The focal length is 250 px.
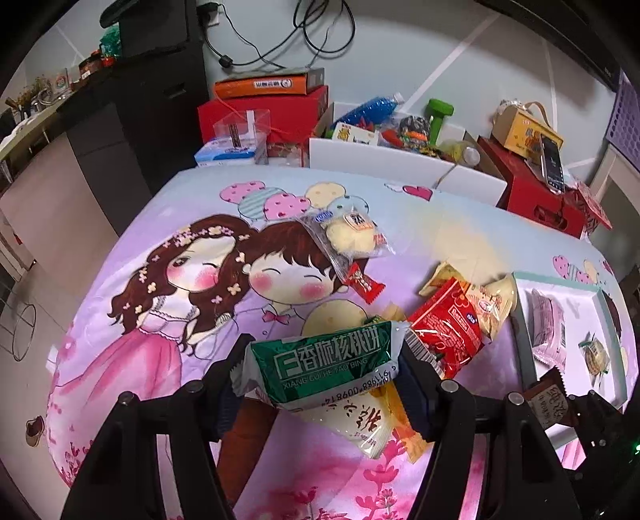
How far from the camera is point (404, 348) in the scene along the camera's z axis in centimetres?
9.6

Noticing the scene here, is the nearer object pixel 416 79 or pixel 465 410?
pixel 465 410

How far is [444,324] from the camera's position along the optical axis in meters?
0.194

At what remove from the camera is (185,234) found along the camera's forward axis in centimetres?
29.6

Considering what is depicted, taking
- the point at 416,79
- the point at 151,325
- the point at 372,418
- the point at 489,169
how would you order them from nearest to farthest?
the point at 372,418, the point at 151,325, the point at 489,169, the point at 416,79

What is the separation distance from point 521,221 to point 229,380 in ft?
1.804

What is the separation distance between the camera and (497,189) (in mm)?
384

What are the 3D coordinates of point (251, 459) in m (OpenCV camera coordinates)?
(-0.057, 0.155, 0.159)

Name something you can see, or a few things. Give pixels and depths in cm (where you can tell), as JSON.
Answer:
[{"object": "green walnut-cookie packet", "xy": [320, 366], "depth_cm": 8.6}, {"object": "phone", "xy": [552, 165]}, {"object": "dark cabinet", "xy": [152, 100], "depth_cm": 34.8}]

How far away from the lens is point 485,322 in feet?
0.676

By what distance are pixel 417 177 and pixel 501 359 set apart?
0.351 m

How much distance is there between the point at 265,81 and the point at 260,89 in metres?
0.024

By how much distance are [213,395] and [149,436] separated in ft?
0.099

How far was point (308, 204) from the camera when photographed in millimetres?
345

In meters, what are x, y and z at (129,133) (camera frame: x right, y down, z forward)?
(-0.393, -0.296, 0.332)

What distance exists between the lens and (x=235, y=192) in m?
0.356

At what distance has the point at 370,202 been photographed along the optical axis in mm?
350

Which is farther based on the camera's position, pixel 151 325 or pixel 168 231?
pixel 168 231
